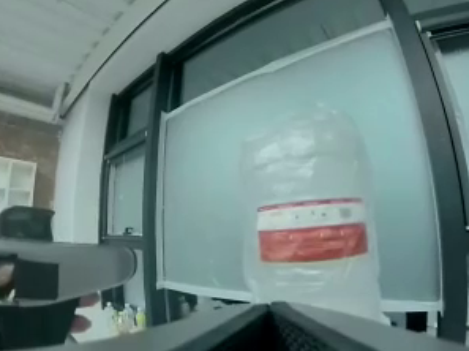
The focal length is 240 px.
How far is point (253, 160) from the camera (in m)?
0.43
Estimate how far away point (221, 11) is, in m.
1.42
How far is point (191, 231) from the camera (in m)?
1.37
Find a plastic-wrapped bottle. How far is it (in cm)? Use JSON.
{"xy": [311, 234], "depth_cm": 36.3}
